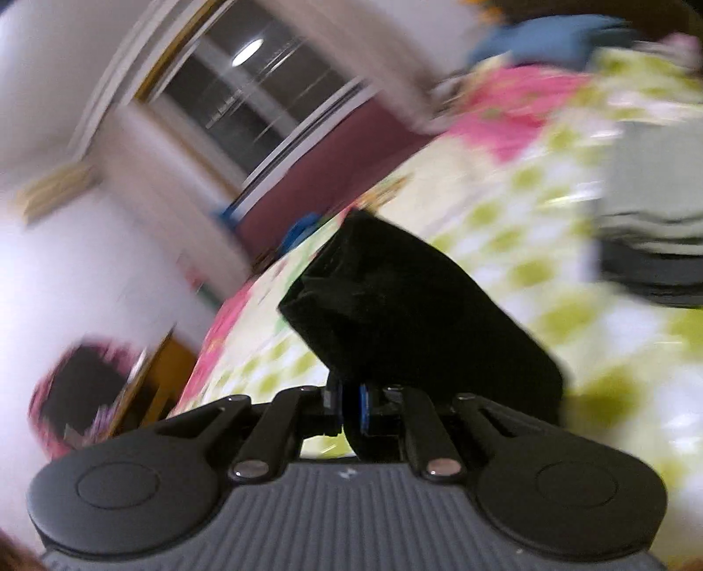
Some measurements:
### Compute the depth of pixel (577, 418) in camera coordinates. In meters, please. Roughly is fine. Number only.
0.2

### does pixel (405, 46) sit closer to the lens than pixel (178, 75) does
Yes.

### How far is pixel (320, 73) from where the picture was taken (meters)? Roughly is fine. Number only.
2.0

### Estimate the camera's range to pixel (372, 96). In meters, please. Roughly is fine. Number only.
1.9

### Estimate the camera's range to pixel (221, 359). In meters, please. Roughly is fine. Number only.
1.1

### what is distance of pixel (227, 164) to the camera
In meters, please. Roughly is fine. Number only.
2.5

